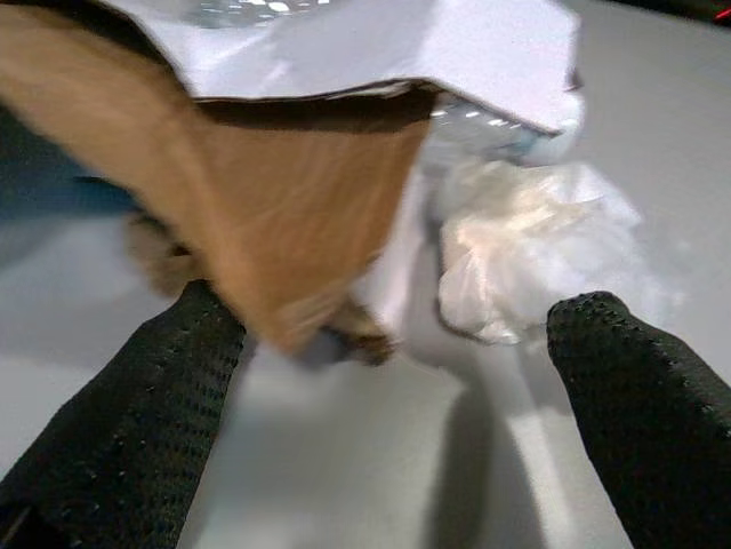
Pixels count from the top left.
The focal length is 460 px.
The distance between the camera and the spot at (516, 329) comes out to 12.1 cm.
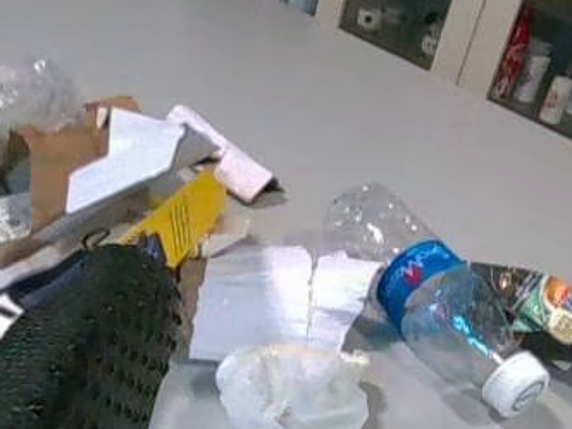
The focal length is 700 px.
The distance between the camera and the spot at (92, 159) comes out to 33.1 cm.
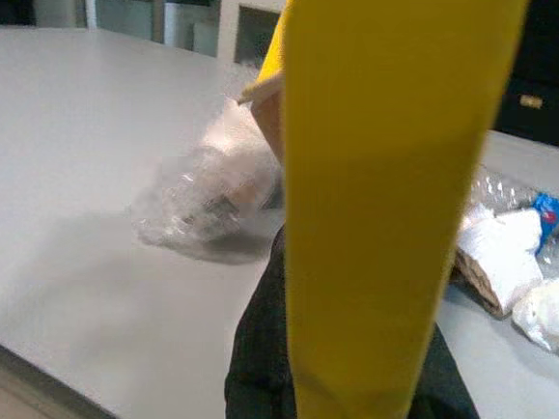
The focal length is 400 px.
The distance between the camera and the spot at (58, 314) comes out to 18.7 cm.
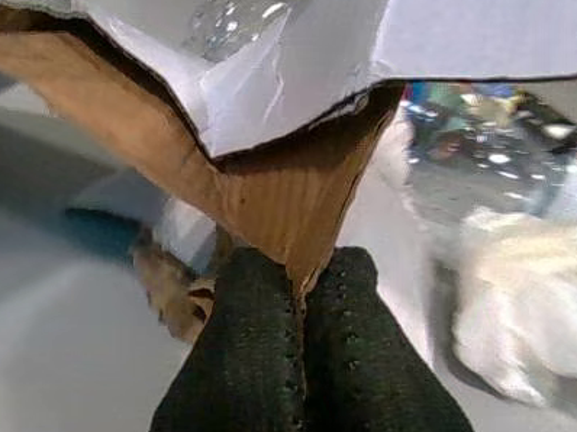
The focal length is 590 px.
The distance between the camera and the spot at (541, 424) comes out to 16.1 cm.
